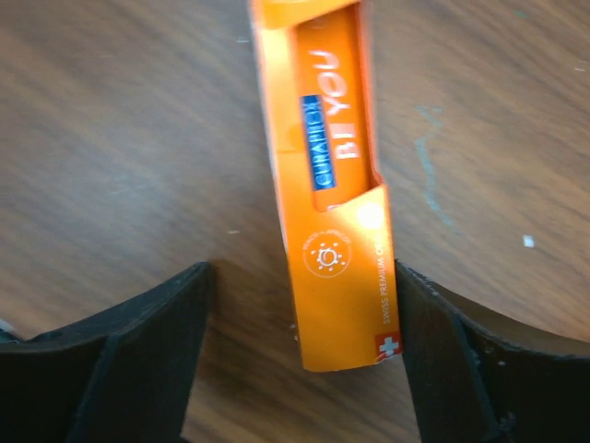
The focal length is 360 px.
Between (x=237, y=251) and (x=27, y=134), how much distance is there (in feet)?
0.317

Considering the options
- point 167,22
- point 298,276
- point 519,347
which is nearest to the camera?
point 519,347

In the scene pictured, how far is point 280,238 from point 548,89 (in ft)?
0.436

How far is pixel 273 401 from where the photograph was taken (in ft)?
0.529

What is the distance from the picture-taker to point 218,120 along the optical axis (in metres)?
0.149

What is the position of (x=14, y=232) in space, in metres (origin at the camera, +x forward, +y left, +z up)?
(0.148, 0.119, -0.002)

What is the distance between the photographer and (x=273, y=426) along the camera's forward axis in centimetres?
16.2

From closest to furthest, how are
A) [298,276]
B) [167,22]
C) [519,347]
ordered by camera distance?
1. [519,347]
2. [298,276]
3. [167,22]

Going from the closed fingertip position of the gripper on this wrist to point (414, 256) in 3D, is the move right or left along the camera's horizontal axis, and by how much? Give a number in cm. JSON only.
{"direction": "right", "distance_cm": 5.1}

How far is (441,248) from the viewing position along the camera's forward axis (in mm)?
160

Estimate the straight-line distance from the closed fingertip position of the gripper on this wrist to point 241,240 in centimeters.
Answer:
2.8

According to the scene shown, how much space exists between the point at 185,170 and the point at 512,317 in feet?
0.521

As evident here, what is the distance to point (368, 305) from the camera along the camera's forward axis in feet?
0.411

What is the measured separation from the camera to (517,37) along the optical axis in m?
0.153

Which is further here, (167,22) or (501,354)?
(167,22)

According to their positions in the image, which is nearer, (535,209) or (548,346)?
(548,346)

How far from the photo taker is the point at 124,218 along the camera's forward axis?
15.0cm

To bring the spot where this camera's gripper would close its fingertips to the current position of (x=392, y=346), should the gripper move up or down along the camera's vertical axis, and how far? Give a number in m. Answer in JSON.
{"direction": "down", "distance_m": 0.024}

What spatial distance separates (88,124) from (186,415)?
0.430 feet

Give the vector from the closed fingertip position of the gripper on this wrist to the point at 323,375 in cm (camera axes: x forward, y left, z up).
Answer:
(1.2, -1.1, -4.8)

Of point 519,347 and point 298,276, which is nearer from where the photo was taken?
point 519,347

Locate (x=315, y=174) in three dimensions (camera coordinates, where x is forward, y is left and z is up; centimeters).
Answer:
(12.2, -0.4, 1.8)

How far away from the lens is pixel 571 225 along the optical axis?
0.532ft

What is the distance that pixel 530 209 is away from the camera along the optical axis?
160 millimetres

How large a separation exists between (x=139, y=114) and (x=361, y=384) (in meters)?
0.150

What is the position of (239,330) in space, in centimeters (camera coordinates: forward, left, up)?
(15.7, 2.7, -4.5)

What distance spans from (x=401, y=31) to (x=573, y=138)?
9.0cm
